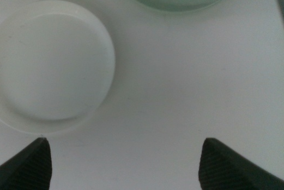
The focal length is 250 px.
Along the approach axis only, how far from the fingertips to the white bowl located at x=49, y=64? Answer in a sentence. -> The gripper's remaining advance to be level with the white bowl located at x=49, y=64 is 23.6 cm.
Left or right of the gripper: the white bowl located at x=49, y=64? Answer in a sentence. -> Measured against the claw, the white bowl located at x=49, y=64 lies left.
